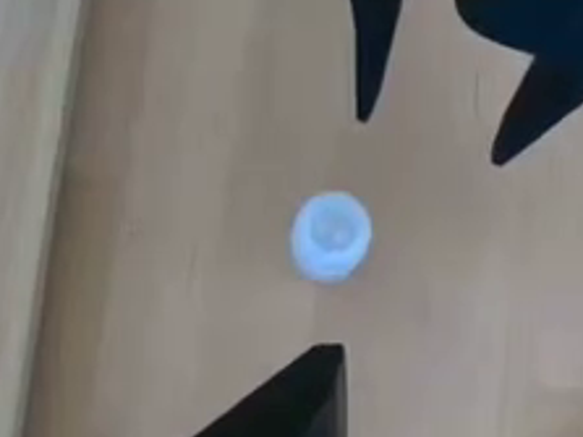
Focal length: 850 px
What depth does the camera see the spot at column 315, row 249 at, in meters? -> The spot at column 315, row 249 sits about 0.349 meters away.
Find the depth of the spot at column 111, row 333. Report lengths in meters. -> Close to 0.400 meters.
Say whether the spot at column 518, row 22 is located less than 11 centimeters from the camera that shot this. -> nope
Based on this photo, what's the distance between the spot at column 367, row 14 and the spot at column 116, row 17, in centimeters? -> About 20.5 centimeters.
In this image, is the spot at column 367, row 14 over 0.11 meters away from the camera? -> yep
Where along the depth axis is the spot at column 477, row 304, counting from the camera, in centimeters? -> Estimated at 40.3 centimeters.
